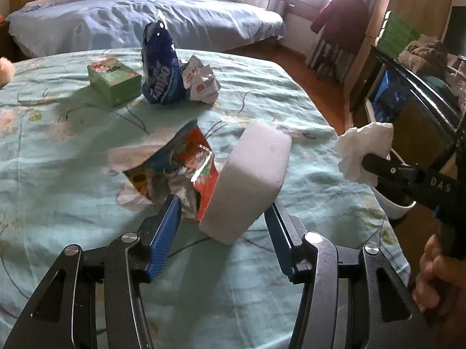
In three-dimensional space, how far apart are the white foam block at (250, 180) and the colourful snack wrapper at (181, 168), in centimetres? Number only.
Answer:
6.6
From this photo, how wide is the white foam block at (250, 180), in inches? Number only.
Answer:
1.1
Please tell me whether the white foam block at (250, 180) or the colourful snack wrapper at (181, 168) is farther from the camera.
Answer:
colourful snack wrapper
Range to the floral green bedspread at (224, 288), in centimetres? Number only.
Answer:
11.8
